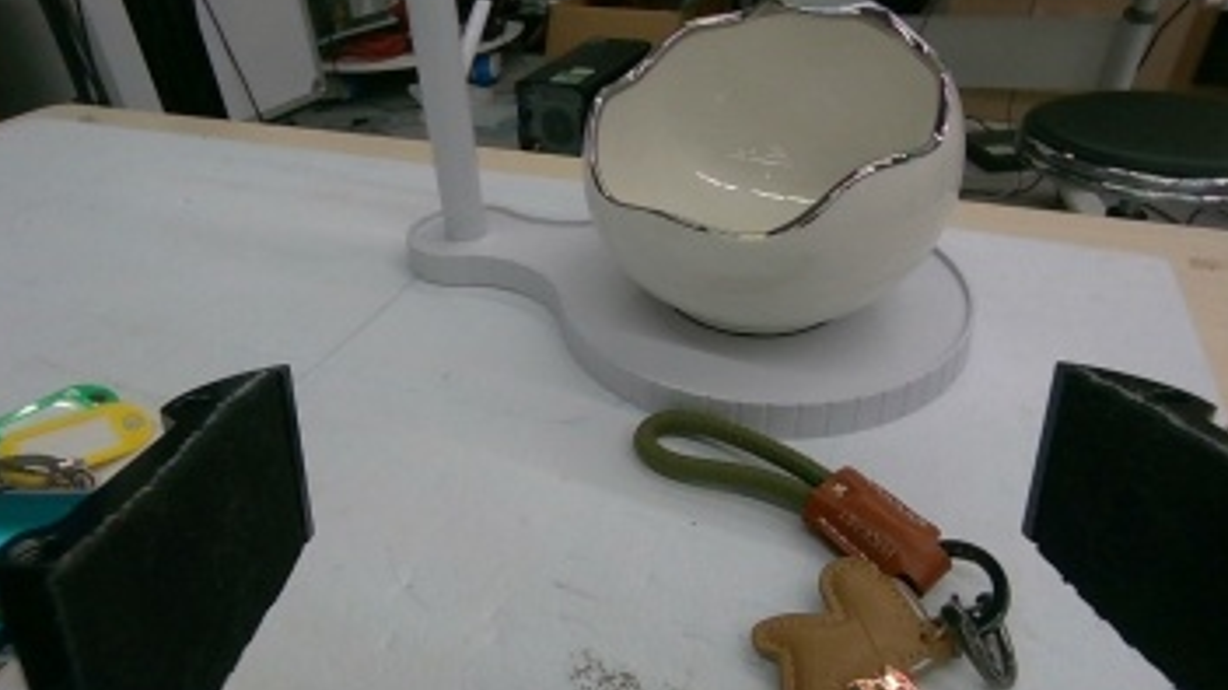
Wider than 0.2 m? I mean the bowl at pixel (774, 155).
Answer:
no
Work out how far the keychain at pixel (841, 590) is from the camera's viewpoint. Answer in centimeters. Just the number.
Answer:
20.0
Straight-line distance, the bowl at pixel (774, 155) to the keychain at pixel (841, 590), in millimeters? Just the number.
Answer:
196
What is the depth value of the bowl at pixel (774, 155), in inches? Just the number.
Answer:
12.9
